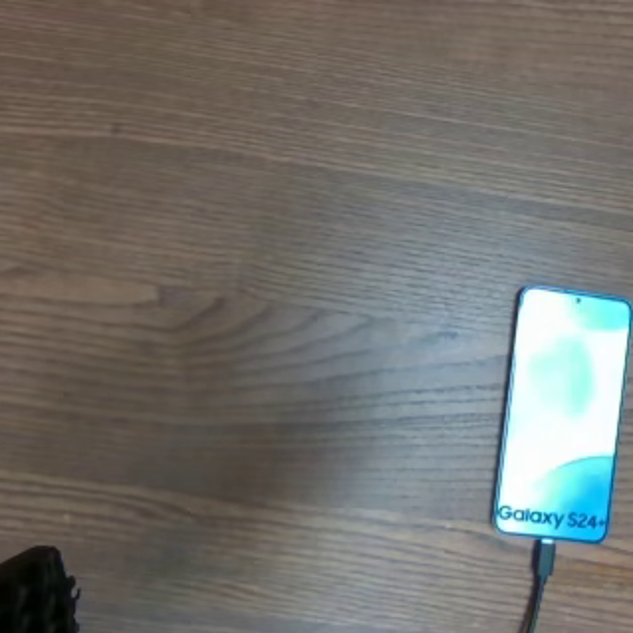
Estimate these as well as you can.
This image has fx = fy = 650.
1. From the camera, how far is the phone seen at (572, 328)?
41 centimetres.
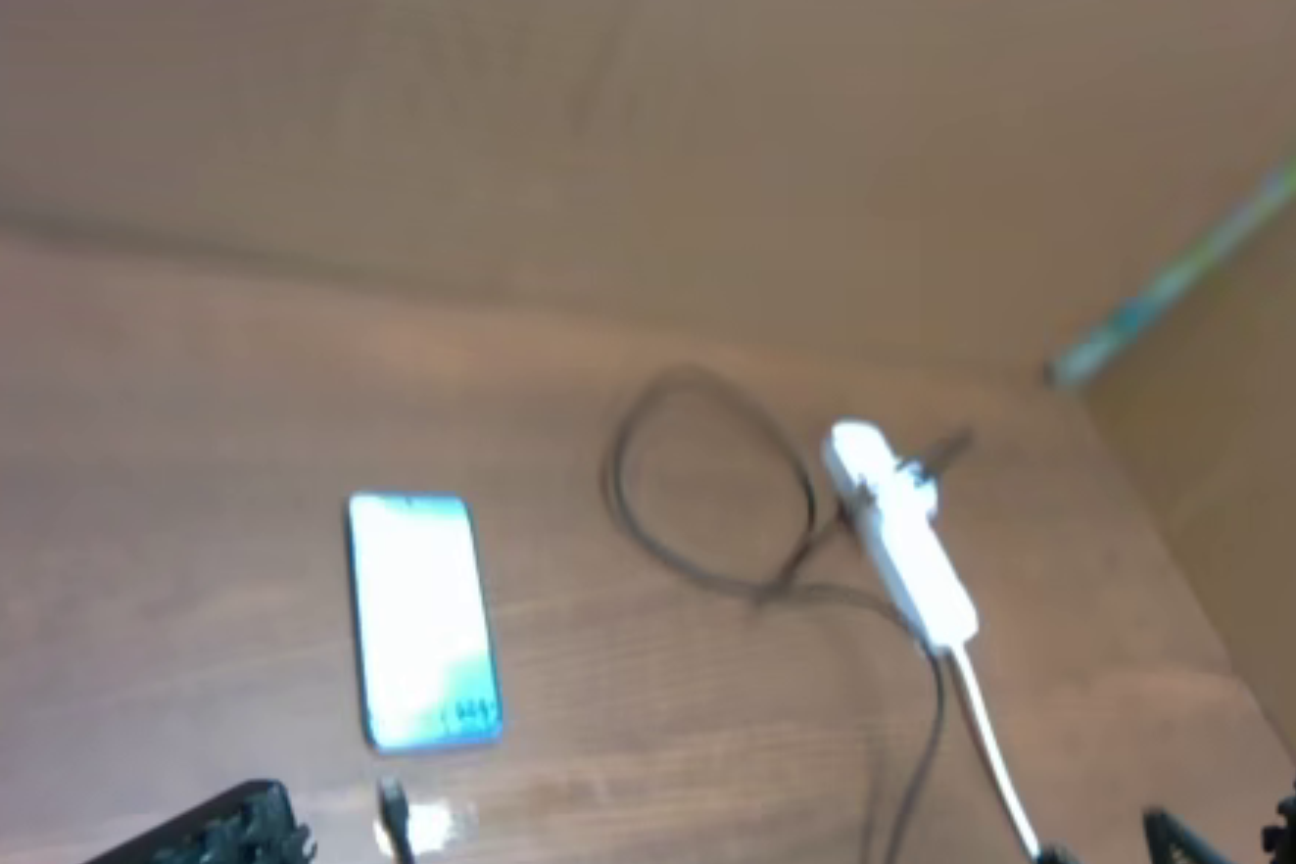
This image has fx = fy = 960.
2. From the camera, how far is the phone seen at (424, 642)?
56 centimetres.
